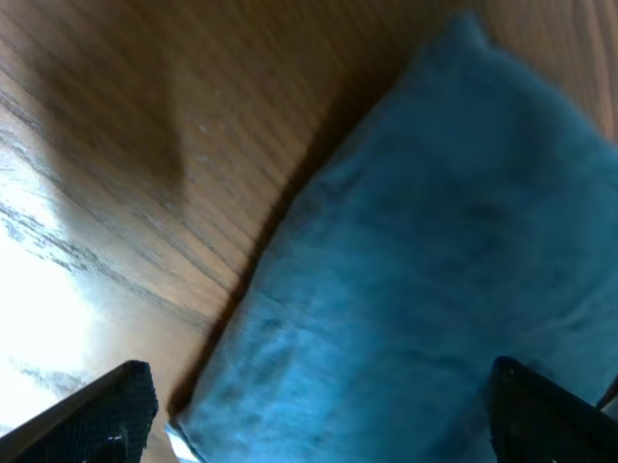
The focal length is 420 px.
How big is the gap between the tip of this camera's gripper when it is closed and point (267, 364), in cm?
7.8

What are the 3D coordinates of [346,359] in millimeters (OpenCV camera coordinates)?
(17, 57, 186)

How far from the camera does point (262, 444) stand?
0.183 m

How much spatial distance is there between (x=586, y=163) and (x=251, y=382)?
0.189 meters

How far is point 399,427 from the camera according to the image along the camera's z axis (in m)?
0.215

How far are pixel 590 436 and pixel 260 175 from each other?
0.366 ft

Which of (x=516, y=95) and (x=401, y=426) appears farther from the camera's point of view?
(x=401, y=426)

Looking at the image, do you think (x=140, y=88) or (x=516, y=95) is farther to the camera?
(x=516, y=95)

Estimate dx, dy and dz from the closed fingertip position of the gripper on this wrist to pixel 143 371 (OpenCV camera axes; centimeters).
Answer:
(-3.6, -0.3, -0.2)

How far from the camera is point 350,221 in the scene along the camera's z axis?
160mm

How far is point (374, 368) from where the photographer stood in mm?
194

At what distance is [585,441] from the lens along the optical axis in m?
0.062

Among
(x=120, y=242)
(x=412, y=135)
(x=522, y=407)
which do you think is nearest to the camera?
(x=522, y=407)

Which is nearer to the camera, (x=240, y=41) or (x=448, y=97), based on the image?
(x=240, y=41)

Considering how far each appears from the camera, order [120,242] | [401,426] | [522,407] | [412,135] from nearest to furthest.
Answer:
[522,407]
[120,242]
[412,135]
[401,426]

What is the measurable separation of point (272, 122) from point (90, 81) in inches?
2.10

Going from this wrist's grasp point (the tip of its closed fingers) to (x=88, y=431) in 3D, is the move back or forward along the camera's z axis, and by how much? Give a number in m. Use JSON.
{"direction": "back", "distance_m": 0.024}

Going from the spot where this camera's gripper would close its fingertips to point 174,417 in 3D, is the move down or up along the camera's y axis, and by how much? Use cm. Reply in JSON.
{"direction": "down", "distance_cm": 4.1}

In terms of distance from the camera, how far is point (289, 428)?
186mm

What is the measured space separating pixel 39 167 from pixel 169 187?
3.5 cm

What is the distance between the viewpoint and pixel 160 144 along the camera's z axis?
0.126 metres

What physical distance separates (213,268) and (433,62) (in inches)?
4.26

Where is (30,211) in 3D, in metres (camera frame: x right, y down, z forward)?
(-0.080, -0.006, 0.119)

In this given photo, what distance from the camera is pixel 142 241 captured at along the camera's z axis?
135mm

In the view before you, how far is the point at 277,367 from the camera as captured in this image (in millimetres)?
171

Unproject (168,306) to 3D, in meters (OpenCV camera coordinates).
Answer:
(-0.050, 0.027, 0.147)

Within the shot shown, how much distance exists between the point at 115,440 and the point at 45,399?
3.24 inches
